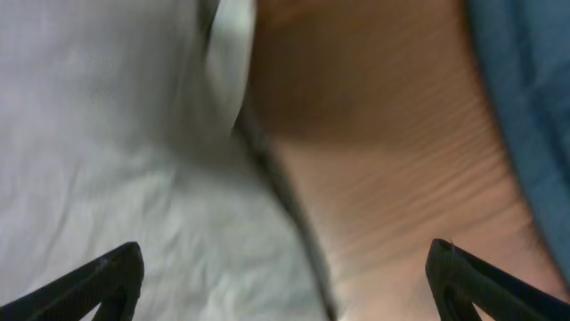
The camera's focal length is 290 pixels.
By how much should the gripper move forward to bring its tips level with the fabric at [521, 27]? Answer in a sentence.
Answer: The forward offset of the fabric at [521, 27] from the gripper's fingertips along the gripper's axis is 10.9 centimeters.
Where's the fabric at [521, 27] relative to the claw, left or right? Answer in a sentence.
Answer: To center on the fabric at [521, 27], the arm must translate right.
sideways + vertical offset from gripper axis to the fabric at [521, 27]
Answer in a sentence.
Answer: To line the gripper up with the fabric at [521, 27] in its own frame, it should move 13.6 centimeters to the right and 7.2 centimeters up.
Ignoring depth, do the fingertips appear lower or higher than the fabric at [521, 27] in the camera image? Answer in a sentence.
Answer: In the camera image, the fingertips appear lower than the fabric at [521, 27].
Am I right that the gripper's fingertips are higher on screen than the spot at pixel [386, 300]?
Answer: Yes.
